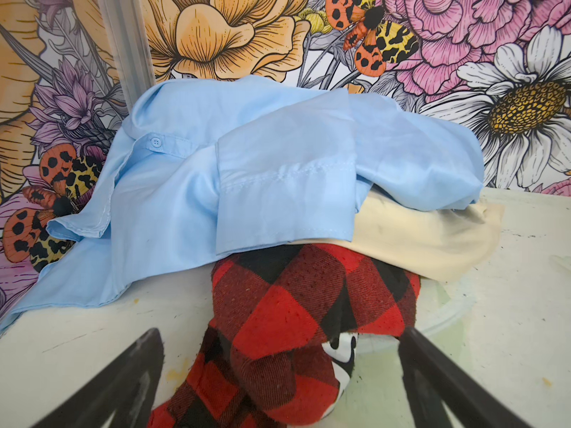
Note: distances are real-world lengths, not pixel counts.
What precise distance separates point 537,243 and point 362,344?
31.4 centimetres

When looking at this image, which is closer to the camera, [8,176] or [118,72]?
[8,176]

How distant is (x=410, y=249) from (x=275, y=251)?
124 millimetres

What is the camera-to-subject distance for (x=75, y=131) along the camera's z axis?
302 mm

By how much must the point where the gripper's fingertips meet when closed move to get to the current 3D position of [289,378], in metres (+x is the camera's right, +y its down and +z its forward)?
(0.004, 0.035, 0.037)

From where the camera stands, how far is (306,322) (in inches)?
5.54

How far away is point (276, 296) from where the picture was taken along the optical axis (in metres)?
0.149

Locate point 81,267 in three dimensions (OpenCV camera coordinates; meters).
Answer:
(-0.204, 0.050, 0.239)

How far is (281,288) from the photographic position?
151mm

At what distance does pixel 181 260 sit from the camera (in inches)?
6.76

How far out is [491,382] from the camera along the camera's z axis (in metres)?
0.201

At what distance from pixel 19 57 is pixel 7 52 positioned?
0.011 metres

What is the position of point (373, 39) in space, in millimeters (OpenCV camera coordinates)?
(131, -244, 352)

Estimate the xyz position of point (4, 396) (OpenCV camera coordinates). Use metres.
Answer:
(-0.193, 0.118, 0.166)

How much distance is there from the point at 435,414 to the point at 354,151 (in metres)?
0.135

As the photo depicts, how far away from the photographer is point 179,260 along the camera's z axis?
0.561ft

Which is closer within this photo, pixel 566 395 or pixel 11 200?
pixel 566 395

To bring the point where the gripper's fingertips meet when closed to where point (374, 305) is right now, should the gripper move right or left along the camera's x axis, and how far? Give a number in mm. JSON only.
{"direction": "right", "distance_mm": 67}

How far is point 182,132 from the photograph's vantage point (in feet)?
1.075

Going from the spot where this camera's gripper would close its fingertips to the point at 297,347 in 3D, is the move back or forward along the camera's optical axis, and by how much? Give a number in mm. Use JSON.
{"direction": "forward", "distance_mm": 37}

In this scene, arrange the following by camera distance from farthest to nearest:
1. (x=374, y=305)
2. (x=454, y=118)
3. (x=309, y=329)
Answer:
(x=454, y=118), (x=374, y=305), (x=309, y=329)

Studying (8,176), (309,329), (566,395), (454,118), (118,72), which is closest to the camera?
(309,329)

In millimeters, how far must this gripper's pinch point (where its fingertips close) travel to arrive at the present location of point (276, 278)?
64

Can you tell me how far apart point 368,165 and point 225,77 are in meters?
0.315

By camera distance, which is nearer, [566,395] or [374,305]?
[374,305]

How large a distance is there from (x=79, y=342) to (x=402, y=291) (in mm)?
264

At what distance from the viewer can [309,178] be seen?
0.529ft
